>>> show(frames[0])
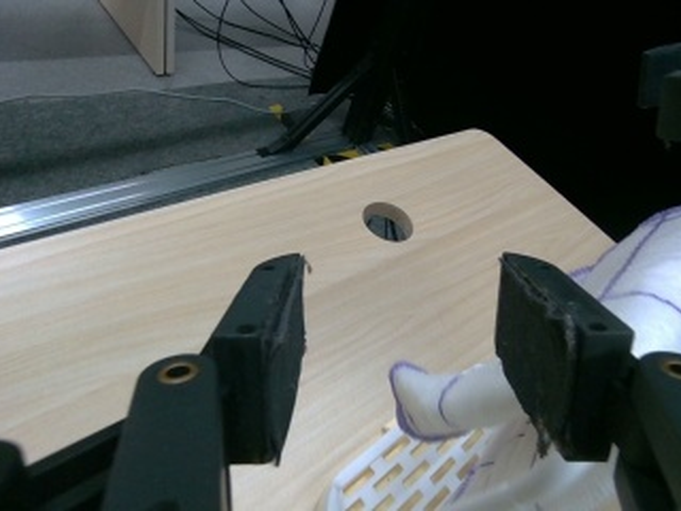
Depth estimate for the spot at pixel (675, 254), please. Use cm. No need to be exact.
15 cm

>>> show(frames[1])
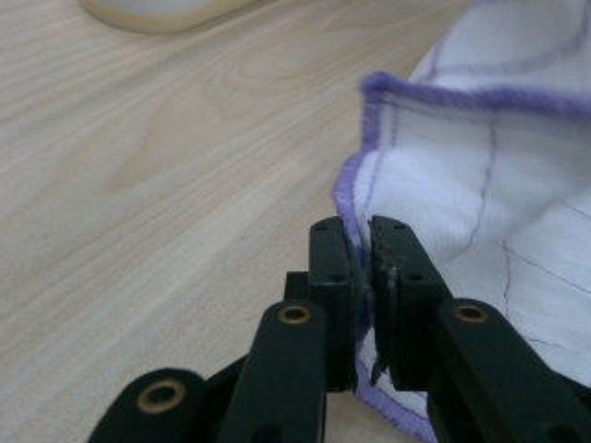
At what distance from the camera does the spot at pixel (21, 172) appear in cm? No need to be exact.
15 cm

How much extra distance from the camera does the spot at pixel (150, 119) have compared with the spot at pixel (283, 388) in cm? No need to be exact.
12 cm

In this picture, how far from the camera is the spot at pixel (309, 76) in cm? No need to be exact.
21 cm

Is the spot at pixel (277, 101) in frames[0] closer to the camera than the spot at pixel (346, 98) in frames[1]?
no

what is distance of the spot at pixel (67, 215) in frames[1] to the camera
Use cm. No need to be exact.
14 cm

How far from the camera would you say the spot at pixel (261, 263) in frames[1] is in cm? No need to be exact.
14 cm

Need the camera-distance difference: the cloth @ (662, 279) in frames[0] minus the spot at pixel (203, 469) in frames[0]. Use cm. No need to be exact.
9 cm

